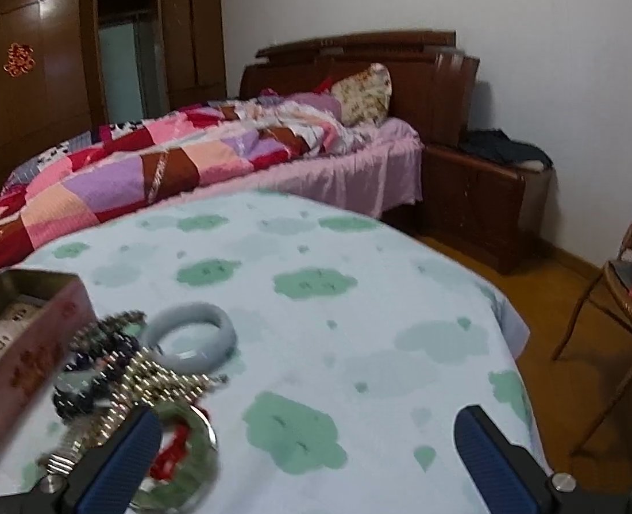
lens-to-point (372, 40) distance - 1.76 m
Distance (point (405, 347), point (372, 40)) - 2.05 m
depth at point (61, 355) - 0.23 m
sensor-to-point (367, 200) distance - 1.42 m
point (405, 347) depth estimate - 0.23 m
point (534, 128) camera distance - 1.40 m
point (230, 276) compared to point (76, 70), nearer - point (230, 276)
